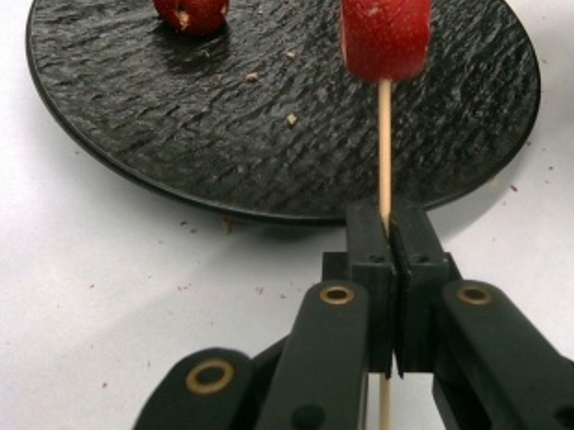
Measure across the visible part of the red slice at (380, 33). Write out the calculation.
True span ≈ 1.9 cm
Edge pixels: (341, 33), (428, 33)
Span in pixels = 428 − 341 = 87 px
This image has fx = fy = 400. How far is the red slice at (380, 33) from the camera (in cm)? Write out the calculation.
Distance = focal length × true span ÷ span in pixels = 400 × 1.9 ÷ 87 = 8.7 cm
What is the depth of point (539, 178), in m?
0.172
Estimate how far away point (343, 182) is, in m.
0.134
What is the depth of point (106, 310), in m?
0.118
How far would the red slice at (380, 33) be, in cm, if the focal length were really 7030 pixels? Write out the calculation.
Distance = focal length × true span ÷ span in pixels = 7030 × 1.9 ÷ 87 = 153.5 cm
